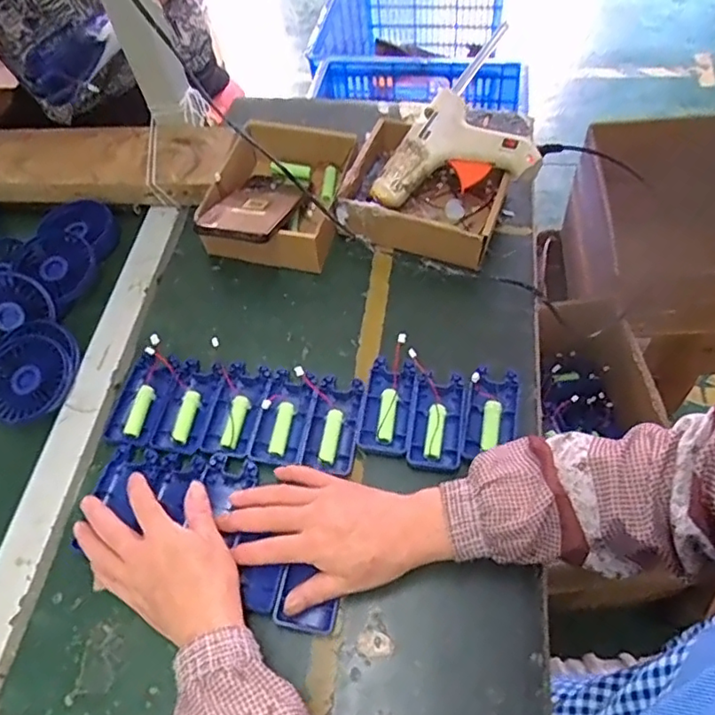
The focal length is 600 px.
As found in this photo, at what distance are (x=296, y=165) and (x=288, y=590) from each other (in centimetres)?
47.7

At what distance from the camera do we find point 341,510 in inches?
17.78

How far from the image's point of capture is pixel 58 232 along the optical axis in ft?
2.154

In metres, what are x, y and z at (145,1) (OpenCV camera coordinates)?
(-0.213, -0.358, 0.600)

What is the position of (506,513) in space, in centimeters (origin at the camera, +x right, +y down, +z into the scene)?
(10.4, 10.9, 41.7)

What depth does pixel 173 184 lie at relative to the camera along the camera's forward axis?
2.181 ft

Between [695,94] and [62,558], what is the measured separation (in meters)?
2.299

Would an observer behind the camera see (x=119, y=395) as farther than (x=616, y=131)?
No

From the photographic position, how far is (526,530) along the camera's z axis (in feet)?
1.337

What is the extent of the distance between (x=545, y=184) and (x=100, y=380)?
1.374m

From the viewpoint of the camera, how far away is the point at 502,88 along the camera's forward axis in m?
1.339

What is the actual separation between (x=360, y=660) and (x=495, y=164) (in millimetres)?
485

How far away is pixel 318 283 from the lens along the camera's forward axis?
0.631 metres

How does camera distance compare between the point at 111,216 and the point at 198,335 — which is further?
the point at 111,216

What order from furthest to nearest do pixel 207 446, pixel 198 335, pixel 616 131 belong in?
pixel 616 131, pixel 198 335, pixel 207 446

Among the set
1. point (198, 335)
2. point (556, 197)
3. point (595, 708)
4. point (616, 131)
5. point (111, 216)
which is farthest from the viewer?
point (556, 197)

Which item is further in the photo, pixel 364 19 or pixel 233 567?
pixel 364 19

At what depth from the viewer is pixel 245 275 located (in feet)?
2.103

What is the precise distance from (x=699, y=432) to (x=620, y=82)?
1911 mm

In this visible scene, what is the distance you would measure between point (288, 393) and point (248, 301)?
4.97 inches

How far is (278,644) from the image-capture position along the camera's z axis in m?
0.443

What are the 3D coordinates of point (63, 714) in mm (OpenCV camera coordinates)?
(-213, 259, 433)

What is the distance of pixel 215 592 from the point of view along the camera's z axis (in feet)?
1.357
